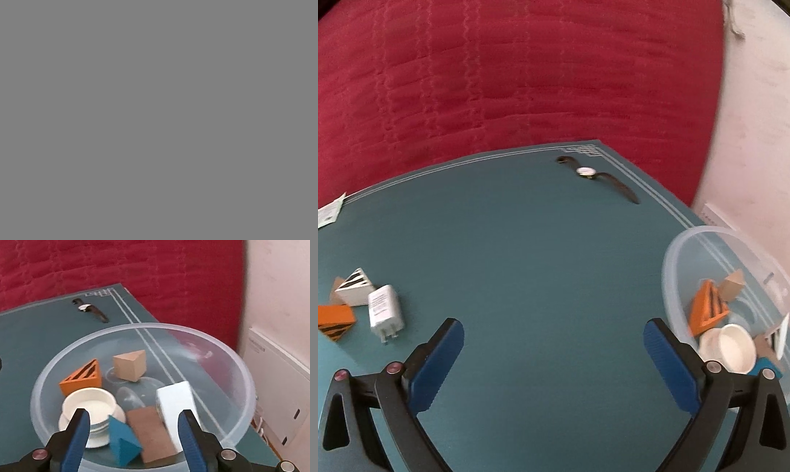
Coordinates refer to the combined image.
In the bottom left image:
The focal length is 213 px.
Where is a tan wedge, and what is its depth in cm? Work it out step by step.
Pixel: (130, 367)
Opposite edges: (113, 368), (146, 365)
Size in the image = sqrt((146 - 113)^2 + (368 - 365)^2) = 33 px
True size: about 3.9 cm
Distance from the camera = focal length * true size / size in the image = 213 * 3.9 / 33 = 25.2 cm
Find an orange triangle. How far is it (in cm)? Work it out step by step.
Pixel: (84, 381)
Opposite edges: (59, 383), (100, 372)
Size in the image = sqrt((100 - 59)^2 + (383 - 372)^2) = 42 px
True size: about 4.6 cm
Distance from the camera = focal length * true size / size in the image = 213 * 4.6 / 42 = 23.3 cm
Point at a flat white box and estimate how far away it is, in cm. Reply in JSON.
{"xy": [283, 386], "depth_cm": 63.6}
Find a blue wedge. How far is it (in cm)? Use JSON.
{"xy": [123, 443], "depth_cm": 14.9}
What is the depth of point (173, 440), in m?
0.168
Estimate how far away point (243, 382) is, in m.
0.189
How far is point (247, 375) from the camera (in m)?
0.194
